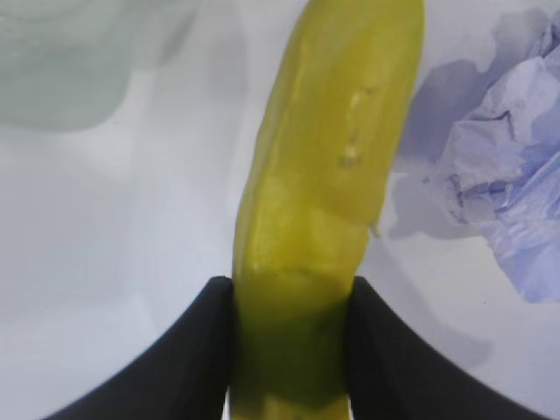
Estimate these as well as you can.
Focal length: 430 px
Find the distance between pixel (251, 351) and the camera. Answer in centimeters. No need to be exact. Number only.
10
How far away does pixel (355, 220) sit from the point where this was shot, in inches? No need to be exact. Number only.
4
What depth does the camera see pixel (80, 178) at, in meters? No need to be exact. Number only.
0.21
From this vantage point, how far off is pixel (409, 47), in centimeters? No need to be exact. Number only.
10
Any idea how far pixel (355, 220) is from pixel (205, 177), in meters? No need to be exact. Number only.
0.12
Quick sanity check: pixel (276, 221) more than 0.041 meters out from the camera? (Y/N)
Y
